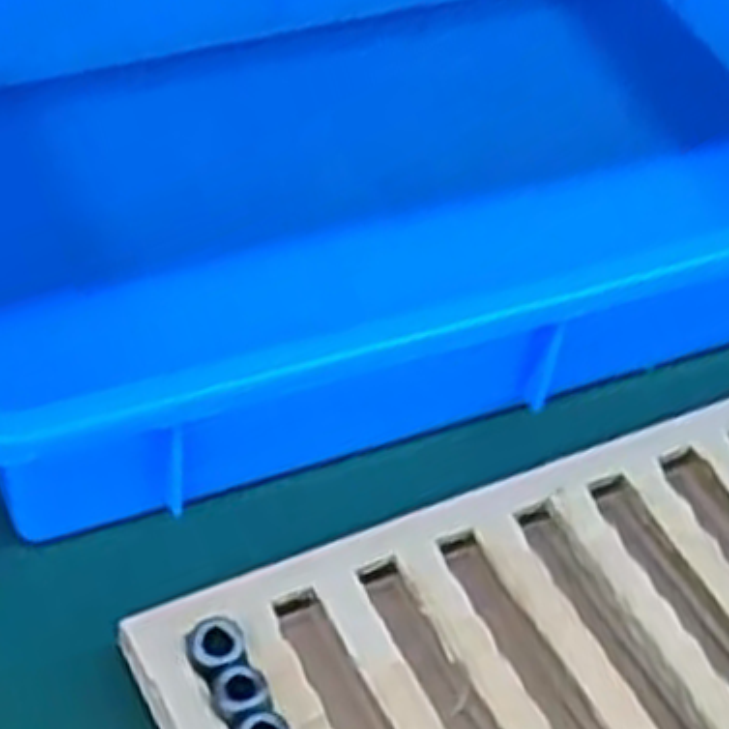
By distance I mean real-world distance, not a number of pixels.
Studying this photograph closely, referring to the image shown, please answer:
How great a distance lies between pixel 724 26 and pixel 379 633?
38.5 centimetres

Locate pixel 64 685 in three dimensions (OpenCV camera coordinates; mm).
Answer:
(-99, 106, 495)

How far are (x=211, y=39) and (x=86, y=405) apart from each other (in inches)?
10.08

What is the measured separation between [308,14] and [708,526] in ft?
1.111

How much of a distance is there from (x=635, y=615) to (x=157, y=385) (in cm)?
19.0

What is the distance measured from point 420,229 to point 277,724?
257mm

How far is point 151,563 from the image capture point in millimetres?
530

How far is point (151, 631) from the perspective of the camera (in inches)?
19.25

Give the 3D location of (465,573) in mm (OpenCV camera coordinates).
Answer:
(34, 71, 517)

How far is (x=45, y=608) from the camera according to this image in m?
0.514

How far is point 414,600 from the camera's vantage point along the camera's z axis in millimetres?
510

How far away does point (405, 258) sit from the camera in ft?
2.081

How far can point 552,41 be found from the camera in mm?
750

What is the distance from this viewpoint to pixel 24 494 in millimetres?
528

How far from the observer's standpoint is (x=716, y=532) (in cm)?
54.0

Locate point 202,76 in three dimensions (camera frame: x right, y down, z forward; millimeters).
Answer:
(-79, -139, 756)

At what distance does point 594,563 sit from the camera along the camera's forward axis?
520mm
